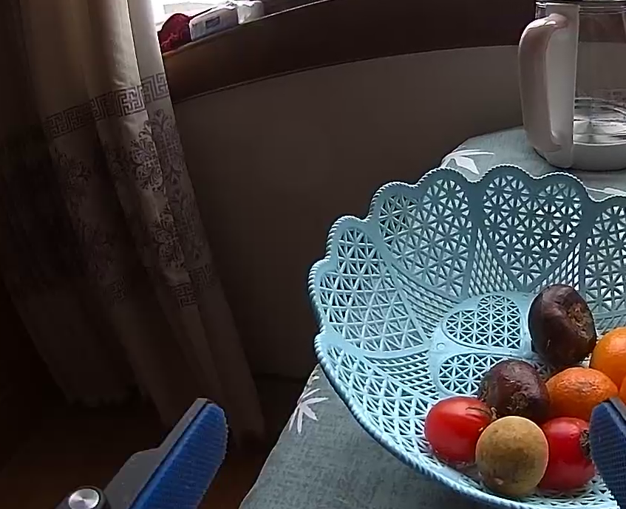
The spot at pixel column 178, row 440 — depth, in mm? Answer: 95 mm.
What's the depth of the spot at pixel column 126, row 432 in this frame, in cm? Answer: 125.6 cm.
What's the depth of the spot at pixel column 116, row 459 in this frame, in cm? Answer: 117.3 cm.
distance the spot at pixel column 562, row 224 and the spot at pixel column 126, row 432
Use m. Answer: 1.370 m.
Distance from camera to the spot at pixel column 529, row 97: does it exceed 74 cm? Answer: No.
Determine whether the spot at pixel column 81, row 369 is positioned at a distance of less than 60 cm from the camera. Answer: No.
